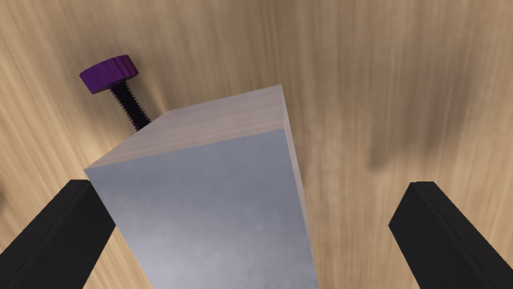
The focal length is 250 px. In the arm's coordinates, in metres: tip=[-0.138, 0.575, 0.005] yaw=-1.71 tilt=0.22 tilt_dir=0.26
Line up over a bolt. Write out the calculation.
Bolt: pixel (114, 75)
Where the gripper would land: (259, 163)
Offset right in the picture: about -0.052 m
Offset up in the picture: about 0.042 m
Picture right, in the arm's axes = (cos(yaw), sin(yaw)) = (cos(-1.71), sin(-1.71)) = (-0.139, -0.990)
Picture up, in the arm's axes = (-sin(yaw), cos(yaw)) = (0.990, -0.139)
Move = offset right * picture right + offset up * picture up = -0.052 * (-0.139, -0.990) + 0.042 * (0.990, -0.139) = (0.049, 0.046) m
Target = tip + move = (-0.138, 0.575) + (0.049, 0.046) = (-0.089, 0.621) m
Length of the move = sqrt(0.049^2 + 0.046^2) = 0.067 m
Lined up to begin with (within 0.02 m)? 0.067 >= 0.02, so no
